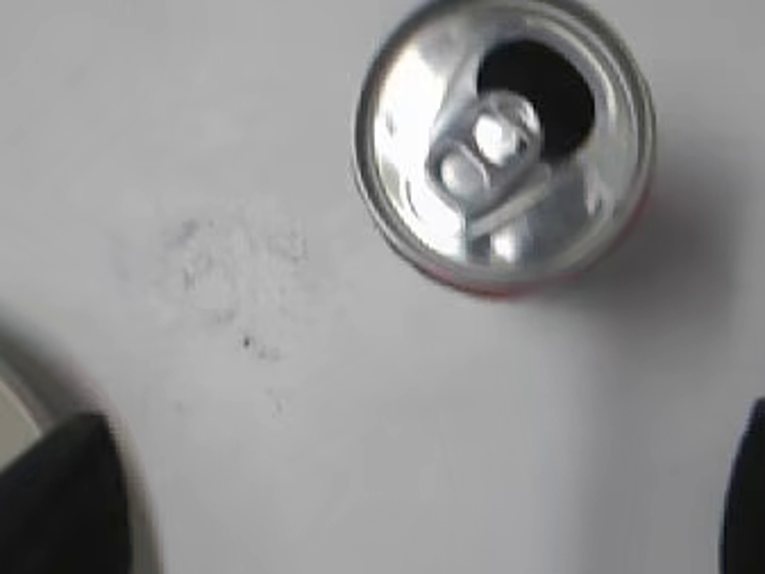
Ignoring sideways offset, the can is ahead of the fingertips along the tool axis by 83 mm.
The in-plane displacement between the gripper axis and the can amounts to 14 mm right and 17 mm up.
